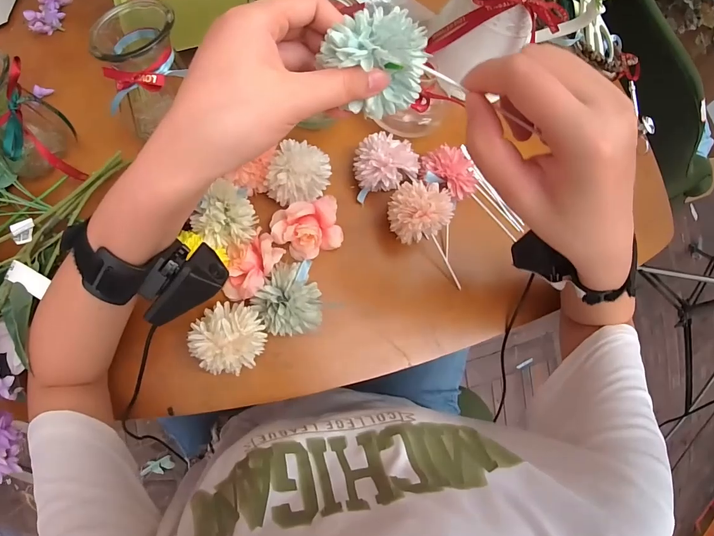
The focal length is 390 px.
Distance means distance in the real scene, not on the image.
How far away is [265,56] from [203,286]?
0.453ft

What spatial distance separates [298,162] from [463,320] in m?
0.230

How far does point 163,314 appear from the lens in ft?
0.771

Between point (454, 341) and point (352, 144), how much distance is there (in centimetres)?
22.8

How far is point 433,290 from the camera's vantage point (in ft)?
1.285

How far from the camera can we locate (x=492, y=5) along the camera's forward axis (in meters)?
0.313

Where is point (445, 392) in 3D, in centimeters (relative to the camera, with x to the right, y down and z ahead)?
(15.6, 21.4, 63.4)

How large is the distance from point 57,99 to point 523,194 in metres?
0.503

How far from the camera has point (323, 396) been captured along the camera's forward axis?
1.579ft

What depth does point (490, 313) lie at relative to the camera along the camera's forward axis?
403 mm

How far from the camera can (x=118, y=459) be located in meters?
0.212

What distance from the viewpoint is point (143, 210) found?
0.549 ft

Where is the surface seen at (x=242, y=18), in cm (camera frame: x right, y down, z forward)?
(-5.0, -11.6, 14.7)

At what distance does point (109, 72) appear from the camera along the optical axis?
9.42 inches

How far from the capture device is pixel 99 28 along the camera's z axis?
0.220 m

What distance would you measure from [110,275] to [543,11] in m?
0.442

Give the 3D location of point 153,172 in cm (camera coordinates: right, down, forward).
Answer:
(-9.4, -4.3, 15.9)

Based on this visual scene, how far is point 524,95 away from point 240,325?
261 millimetres
